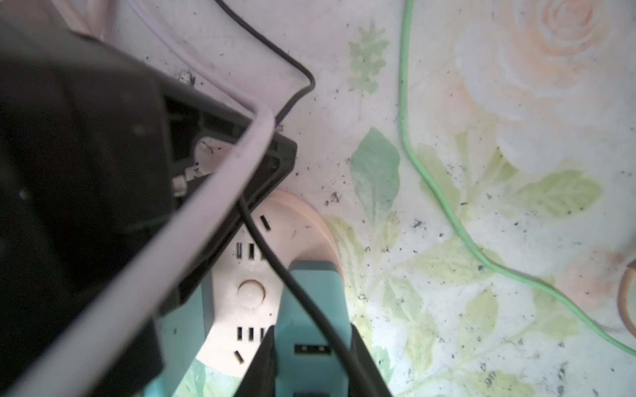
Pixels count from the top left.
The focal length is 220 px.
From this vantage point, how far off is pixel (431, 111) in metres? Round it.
It's 0.13 m away.
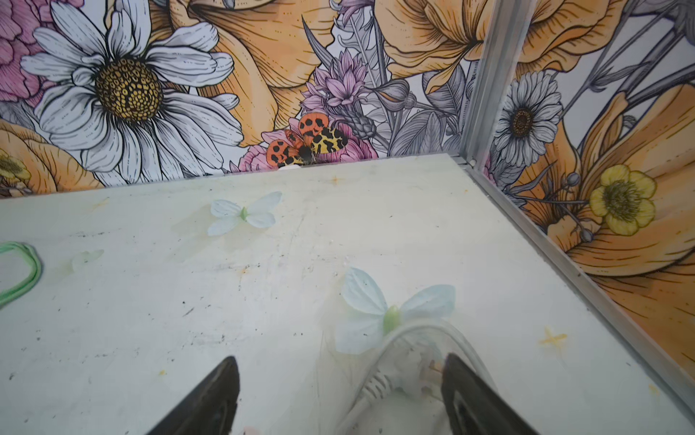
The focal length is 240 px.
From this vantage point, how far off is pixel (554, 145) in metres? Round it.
It's 0.31 m away.
